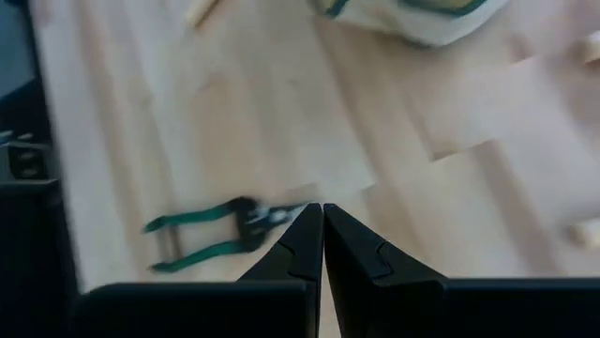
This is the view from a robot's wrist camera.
The spot at pixel (423, 202) lies at roughly 219 mm from the camera.
Measured from the camera, the spot at pixel (465, 15) is 218 mm away.
Of the spot at pixel (502, 27) and the spot at pixel (77, 52), the camera is closer to the spot at pixel (502, 27).
When the spot at pixel (436, 56) and the spot at pixel (210, 137) are compared by distance to the camera, the closer is the spot at pixel (436, 56).
